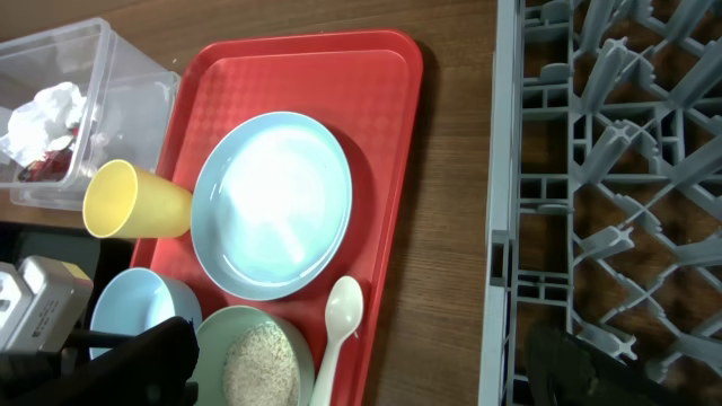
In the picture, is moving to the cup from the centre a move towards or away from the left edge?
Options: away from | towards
towards
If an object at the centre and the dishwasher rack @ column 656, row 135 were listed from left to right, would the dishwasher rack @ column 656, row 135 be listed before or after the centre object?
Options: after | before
after
